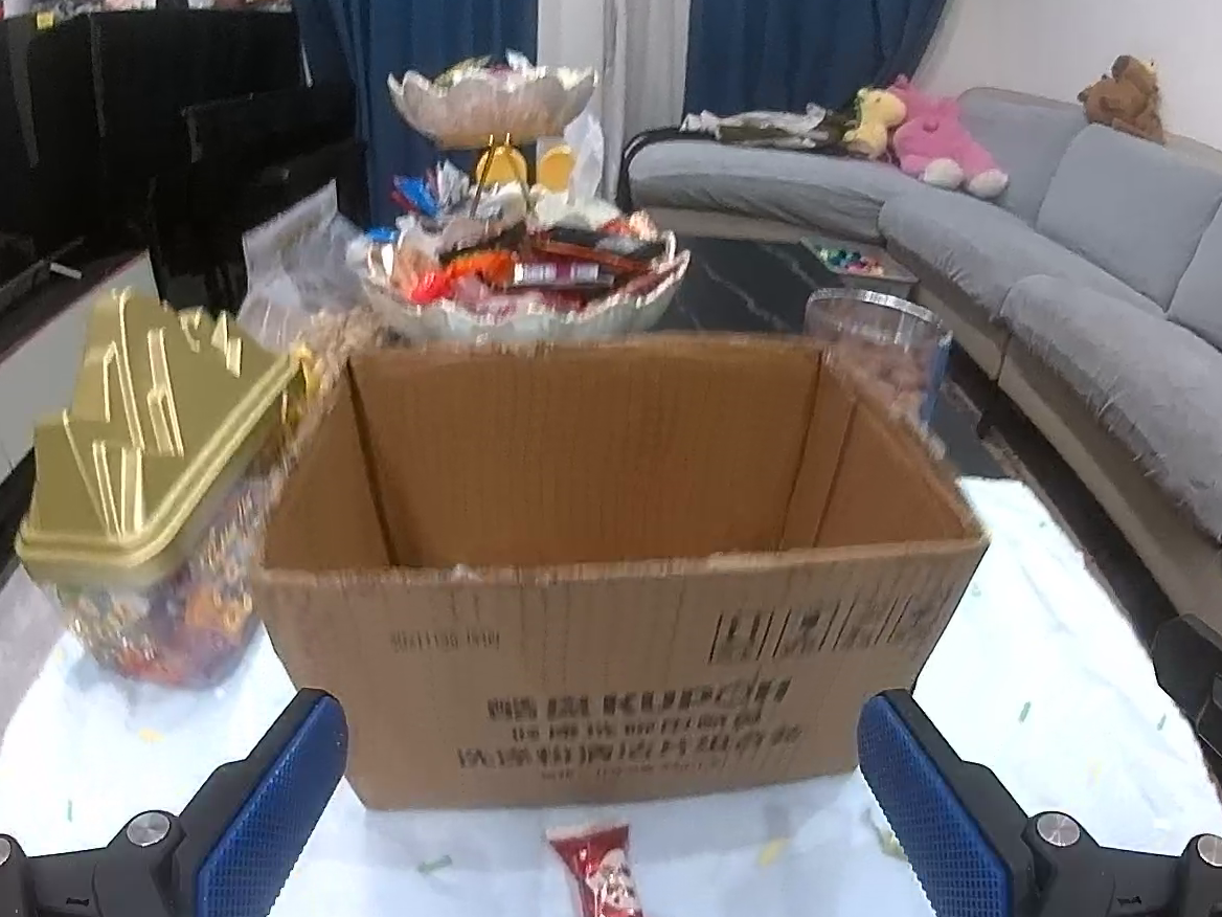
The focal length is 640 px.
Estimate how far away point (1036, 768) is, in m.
0.27
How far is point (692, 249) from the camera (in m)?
0.92
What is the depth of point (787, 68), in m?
2.08
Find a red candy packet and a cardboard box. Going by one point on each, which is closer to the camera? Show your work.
Red candy packet: at (595, 853), depth ≈ 23.2 cm
Cardboard box: at (532, 527), depth ≈ 34.0 cm
Comparison: 23.2 < 34.0
Closer to the camera: red candy packet
